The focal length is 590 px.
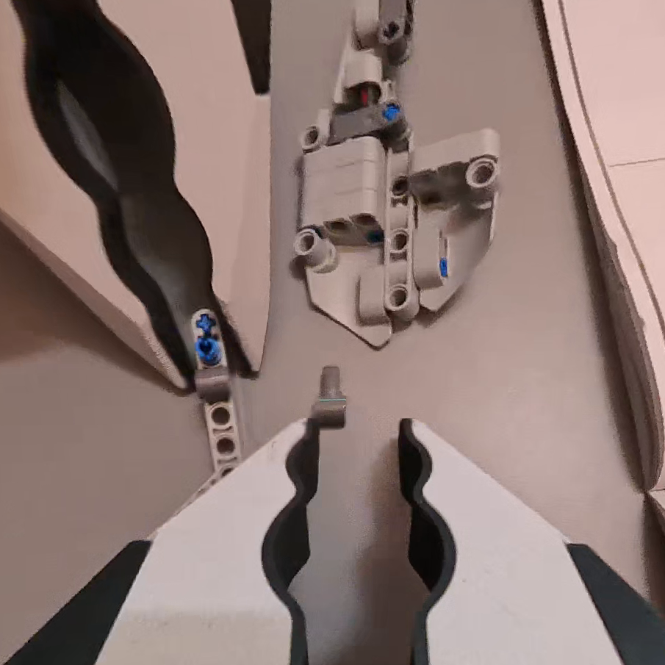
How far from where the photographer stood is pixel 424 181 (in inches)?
6.64

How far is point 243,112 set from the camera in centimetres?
14.1

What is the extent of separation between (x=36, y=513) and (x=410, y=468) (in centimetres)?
10.8

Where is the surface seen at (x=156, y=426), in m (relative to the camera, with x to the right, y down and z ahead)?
(-0.049, 0.029, 0.167)

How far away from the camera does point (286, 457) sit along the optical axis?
0.114 m

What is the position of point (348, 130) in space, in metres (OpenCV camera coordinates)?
(0.005, -0.051, 0.180)

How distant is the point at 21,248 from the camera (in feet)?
0.632

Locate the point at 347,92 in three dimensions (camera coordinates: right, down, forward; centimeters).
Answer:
(0.5, -6.3, 19.1)

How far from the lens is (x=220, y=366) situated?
160mm

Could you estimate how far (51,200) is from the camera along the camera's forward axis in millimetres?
143

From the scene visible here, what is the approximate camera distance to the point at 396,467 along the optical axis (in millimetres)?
156

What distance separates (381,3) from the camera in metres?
0.191

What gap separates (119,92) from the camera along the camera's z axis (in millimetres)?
210
